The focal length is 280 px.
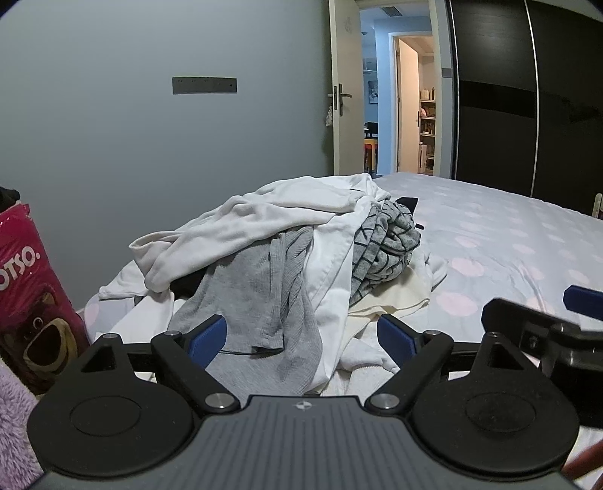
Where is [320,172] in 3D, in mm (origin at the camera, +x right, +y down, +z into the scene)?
(120, -608, 2098)

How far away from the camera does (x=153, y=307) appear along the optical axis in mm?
311

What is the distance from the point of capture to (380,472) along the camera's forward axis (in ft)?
0.128

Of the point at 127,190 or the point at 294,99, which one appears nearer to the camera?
the point at 127,190

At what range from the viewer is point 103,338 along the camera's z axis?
0.273 feet

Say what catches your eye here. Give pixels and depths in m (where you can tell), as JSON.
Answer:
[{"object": "grey ribbed garment", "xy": [260, 298], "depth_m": 0.305}, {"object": "open door", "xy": [343, 90], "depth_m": 1.811}, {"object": "dark wardrobe", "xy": [527, 94]}, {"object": "bed", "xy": [508, 245], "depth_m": 0.616}, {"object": "pink LOTSO bag", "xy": [30, 294]}]

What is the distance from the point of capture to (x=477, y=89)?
1729 mm

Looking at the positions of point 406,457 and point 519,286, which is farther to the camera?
point 519,286

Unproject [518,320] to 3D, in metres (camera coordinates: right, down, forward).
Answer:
(0.093, 0.030, 0.095)

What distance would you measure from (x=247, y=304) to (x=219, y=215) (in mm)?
141

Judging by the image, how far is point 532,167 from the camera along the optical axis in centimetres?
173.4

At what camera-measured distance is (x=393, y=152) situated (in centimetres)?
305.8

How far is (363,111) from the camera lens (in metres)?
2.185

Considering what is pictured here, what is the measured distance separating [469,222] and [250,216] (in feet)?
2.358

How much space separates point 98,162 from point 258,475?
4.493 ft

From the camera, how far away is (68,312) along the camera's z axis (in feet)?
2.837

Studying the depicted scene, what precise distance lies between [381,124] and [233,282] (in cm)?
322.9
